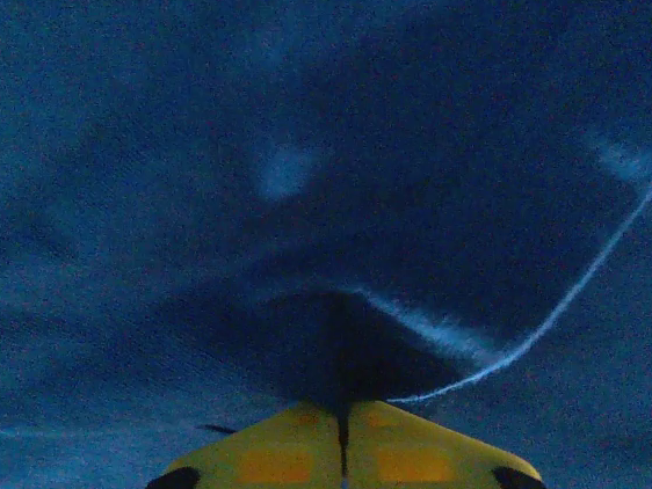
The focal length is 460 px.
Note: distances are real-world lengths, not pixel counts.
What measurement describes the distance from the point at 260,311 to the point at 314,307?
11 mm

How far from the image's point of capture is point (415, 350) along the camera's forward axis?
0.308 feet

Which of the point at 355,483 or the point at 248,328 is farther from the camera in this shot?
the point at 248,328

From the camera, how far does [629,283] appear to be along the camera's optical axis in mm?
81

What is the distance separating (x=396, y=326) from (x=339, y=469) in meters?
0.034

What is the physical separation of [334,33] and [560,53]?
0.034 metres

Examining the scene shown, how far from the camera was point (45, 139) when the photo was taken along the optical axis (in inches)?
3.20

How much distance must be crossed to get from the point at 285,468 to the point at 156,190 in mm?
52

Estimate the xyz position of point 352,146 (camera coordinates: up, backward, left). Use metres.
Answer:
(0.017, -0.077, -0.004)

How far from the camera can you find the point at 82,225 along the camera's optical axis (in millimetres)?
88

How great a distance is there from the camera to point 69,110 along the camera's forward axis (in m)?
0.078

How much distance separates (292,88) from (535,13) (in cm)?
3.7

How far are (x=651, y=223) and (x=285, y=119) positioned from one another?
0.064 m

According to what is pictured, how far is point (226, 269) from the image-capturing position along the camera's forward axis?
9.1 cm

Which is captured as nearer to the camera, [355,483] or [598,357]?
[355,483]

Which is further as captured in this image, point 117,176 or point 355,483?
point 117,176

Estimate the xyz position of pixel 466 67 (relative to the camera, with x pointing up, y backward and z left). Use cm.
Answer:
(2.7, -6.9, -2.2)

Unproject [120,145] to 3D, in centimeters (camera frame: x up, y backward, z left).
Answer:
(1.7, -8.0, 3.6)

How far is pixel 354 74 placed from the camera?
0.072 meters

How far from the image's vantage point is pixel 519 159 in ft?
0.244

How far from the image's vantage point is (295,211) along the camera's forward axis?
84mm
